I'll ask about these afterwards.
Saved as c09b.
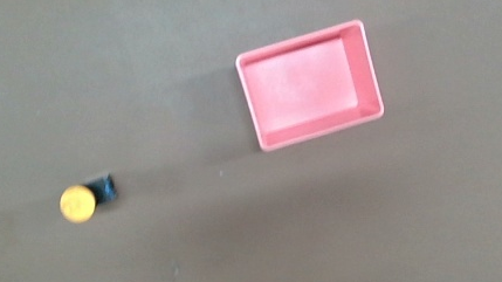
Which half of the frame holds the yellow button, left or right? left
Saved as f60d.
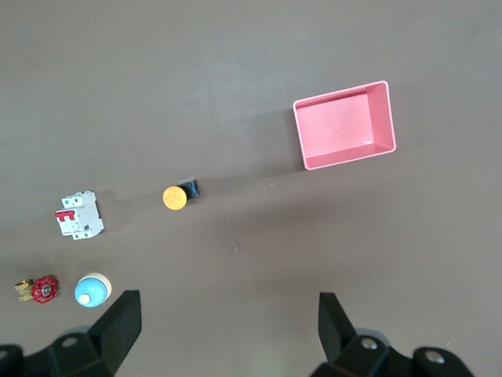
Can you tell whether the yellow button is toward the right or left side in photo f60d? left
